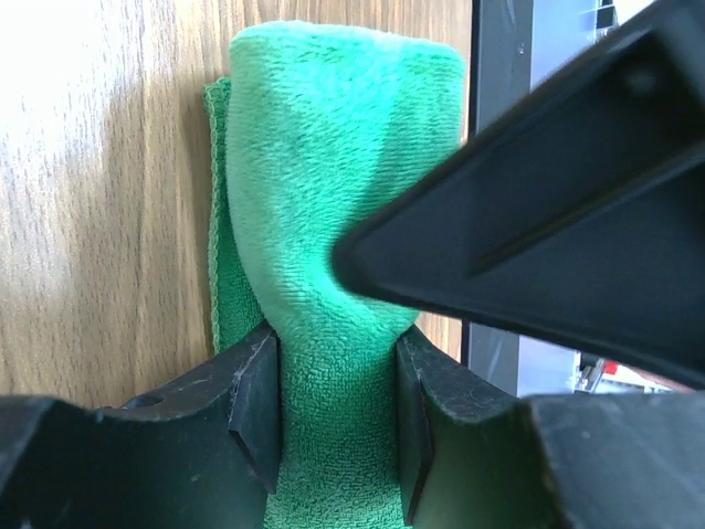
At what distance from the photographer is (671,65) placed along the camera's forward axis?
6.7 centimetres

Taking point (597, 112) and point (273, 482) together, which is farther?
point (273, 482)

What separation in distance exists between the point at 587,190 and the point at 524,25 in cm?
36.9

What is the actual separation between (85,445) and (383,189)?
0.269 ft

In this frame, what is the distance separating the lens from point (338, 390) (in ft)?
0.370

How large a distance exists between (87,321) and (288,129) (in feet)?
0.218

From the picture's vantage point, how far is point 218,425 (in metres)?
0.072

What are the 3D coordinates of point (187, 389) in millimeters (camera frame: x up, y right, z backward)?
(-23, -31, -81)

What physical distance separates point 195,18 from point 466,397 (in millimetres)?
123

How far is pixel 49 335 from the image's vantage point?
0.097 metres

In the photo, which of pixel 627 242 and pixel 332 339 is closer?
pixel 627 242

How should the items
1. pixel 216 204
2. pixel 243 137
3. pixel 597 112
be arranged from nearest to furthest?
pixel 597 112
pixel 243 137
pixel 216 204

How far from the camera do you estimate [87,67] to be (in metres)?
0.101

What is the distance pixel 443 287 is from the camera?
96 millimetres

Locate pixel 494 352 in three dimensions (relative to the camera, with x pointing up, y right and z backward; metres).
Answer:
(-0.076, 0.122, -0.370)

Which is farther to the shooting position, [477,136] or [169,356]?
[169,356]

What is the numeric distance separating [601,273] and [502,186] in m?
0.026

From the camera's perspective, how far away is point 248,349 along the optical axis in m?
0.106

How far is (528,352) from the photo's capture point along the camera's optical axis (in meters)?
0.468

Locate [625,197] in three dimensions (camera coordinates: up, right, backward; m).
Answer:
(0.012, 0.049, -0.076)

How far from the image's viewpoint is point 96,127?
0.103 metres

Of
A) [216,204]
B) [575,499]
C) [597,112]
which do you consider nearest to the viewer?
[575,499]
